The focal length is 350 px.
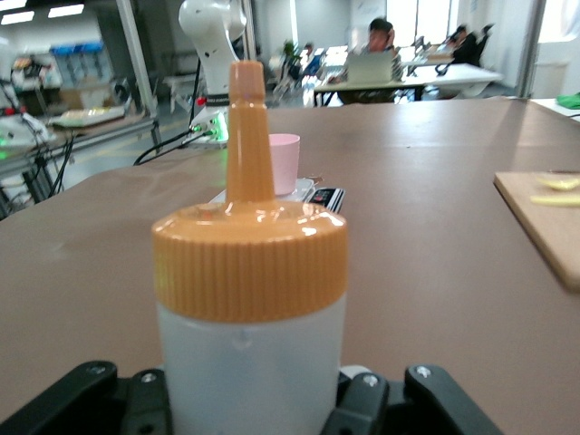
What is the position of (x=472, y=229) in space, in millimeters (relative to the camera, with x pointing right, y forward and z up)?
(250, 484, -15)

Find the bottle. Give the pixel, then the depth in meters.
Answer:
(249, 272), 0.067 meters

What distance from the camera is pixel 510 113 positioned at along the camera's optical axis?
1.188 meters

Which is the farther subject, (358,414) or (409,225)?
(409,225)

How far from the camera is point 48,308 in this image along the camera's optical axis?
1.295 ft

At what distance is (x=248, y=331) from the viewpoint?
68 mm

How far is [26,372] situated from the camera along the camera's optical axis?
31.1 cm

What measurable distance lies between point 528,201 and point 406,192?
0.184m

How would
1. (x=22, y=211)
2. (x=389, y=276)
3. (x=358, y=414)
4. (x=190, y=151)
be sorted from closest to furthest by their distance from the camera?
1. (x=358, y=414)
2. (x=389, y=276)
3. (x=22, y=211)
4. (x=190, y=151)

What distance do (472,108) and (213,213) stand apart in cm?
150.4

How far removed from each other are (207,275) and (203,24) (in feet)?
3.288

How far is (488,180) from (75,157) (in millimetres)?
1549

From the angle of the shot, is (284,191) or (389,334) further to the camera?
(284,191)

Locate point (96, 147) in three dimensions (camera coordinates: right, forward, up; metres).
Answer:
(-0.889, 1.579, 0.327)

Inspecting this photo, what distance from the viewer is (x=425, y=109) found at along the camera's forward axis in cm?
139.9

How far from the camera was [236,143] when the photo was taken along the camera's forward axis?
0.085 metres

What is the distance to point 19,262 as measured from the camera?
1.635ft

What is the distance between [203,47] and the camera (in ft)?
3.149
